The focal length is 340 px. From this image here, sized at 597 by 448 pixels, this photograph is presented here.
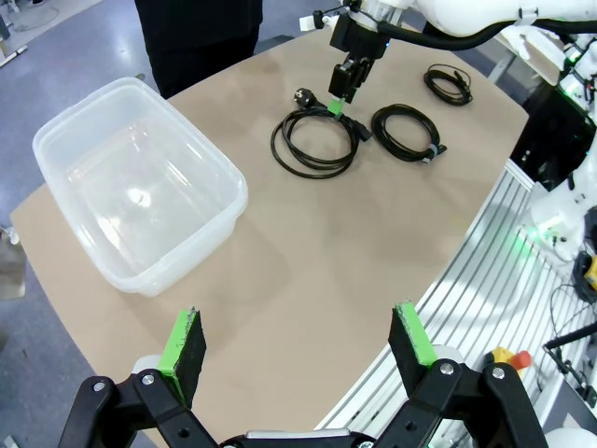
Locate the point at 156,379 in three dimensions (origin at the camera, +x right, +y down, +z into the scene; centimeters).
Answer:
(-4.3, 4.6, 9.0)

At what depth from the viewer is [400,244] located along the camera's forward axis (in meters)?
0.545

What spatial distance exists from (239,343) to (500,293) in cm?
62.3

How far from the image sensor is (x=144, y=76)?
186.2cm

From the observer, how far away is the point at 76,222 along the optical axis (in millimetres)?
348

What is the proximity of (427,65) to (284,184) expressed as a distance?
602mm

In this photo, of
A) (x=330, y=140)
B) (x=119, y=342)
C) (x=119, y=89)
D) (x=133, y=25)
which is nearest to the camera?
(x=119, y=342)

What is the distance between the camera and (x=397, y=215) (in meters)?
0.571

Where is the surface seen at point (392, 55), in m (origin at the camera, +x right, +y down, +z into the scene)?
(0.255, -0.471, 0.811)

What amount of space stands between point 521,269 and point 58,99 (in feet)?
8.334

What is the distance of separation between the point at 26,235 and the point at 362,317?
565mm

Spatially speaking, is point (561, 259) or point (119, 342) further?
point (561, 259)

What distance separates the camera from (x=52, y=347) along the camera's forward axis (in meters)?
1.108

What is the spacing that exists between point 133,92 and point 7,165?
68.56 inches

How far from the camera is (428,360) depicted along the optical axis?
0.099 meters

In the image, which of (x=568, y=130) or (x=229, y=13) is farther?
(x=568, y=130)

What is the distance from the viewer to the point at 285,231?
0.522 m

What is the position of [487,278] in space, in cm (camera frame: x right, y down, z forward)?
(44.9, 11.6, 71.3)

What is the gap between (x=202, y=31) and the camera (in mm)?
732

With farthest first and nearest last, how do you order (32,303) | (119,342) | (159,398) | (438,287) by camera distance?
(32,303) → (438,287) → (119,342) → (159,398)

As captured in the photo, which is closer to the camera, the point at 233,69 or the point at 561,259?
the point at 233,69

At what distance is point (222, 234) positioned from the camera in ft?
1.466

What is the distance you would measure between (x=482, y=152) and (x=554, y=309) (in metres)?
0.469
